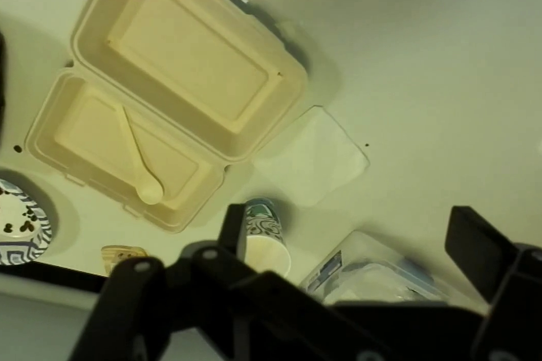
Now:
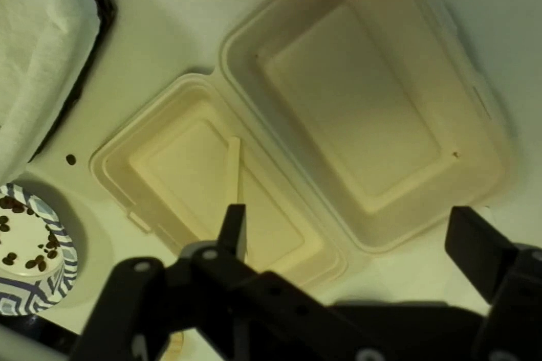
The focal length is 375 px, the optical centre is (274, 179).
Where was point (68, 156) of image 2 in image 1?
[15, 147]
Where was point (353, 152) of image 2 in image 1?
[206, 92]
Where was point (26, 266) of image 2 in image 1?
[21, 230]
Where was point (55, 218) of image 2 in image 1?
[19, 190]
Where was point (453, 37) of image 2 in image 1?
out of view
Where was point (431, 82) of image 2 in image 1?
[233, 26]
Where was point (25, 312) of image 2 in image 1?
[28, 259]
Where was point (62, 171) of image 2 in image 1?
[15, 158]
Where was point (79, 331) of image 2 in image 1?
[75, 267]
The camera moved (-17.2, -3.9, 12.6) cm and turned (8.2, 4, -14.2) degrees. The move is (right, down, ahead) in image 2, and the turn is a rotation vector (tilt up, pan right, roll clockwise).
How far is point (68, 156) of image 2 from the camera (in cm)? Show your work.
Same point in image 1: (15, 147)
Lens distortion: small
With the camera's turn undone = (15, 147) rotated by (-8.2, -4, 14.2) degrees = (-11, 132)
Shift in x = -11 - 68 = -79 px
Pixels from centre = -11 - 274 = -285 px
Depth = (focal length · move right - pixels from centre · move ahead) / shift = (375 · (-17.2) - (-285) · 12.6) / (-79) = (-6450 - (-3591)) / (-79) = -2859 / (-79) = 36.2 cm
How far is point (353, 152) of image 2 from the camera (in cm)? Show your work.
Same point in image 1: (206, 92)
Lens distortion: small
With the camera's turn undone = (206, 92) rotated by (-8.2, -4, 14.2) degrees = (198, 129)
Shift in x = 198 - 353 = -155 px
Pixels from centre = 198 - 274 = -76 px
Depth = (focal length · move right - pixels from centre · move ahead) / shift = (375 · (-17.2) - (-76) · 12.6) / (-155) = (-6450 - (-957.6)) / (-155) = -5492.4 / (-155) = 35.4 cm
